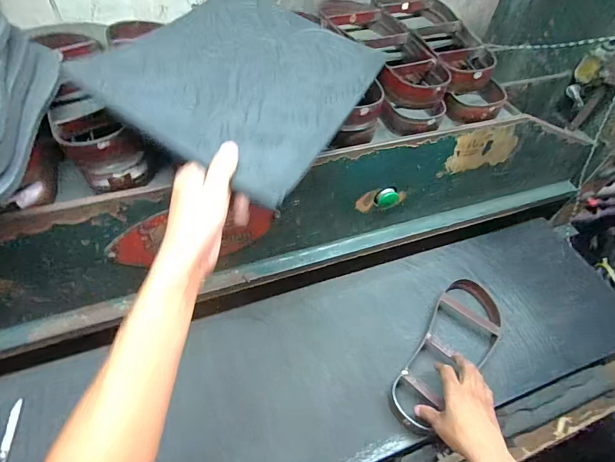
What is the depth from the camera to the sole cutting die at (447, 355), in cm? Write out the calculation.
Opposite edges: (484, 289), (409, 430)
True span across the view ~ 28.2 cm
Span in the image = sqrt((484 - 409)**2 + (430 - 289)**2) = 160 px
Focal length ~ 360 px
Depth = focal length * true span / span in the image = 360 * 28.2 / 160 = 63.5 cm
